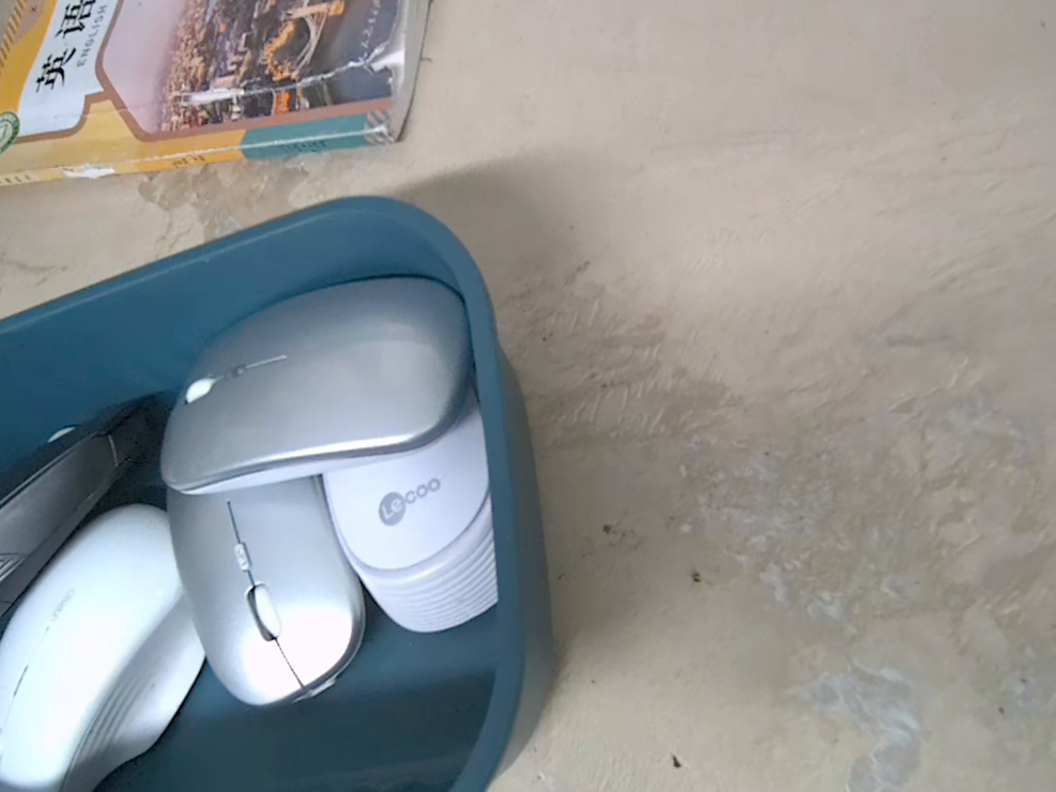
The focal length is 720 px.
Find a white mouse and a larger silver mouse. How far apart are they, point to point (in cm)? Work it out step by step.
White mouse: pixel (101, 653), depth ~ 24.2 cm
Larger silver mouse: pixel (272, 591), depth ~ 22.9 cm
Offset in the image plane ~ 6.5 cm
Depth offset = 24.2 - 22.9 = 1.3 cm
Total distance = sqrt(offset in the image plane**2 + depth offset**2) = sqrt(6.5**2 + 1.3**2) = 6.6 cm
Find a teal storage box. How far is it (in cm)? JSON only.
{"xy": [315, 791], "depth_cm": 23.0}
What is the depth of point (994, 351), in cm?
20.0
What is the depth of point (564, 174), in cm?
26.3
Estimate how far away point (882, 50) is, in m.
0.235
